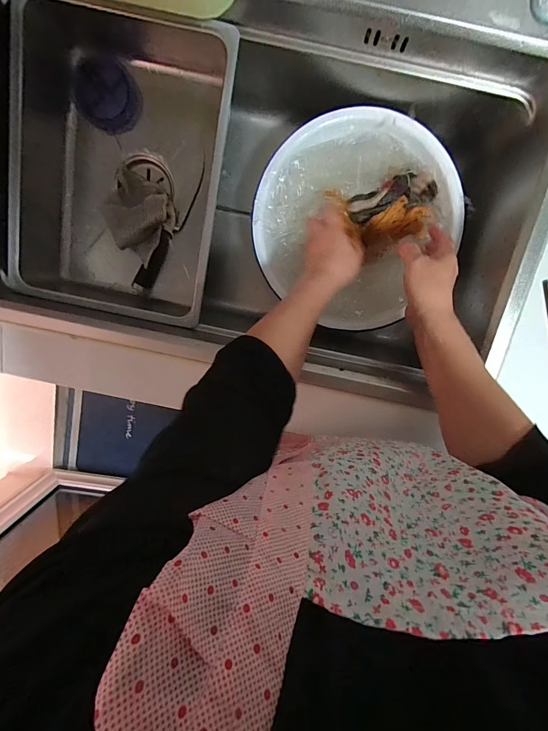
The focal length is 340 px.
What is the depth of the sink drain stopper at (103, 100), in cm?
47.6
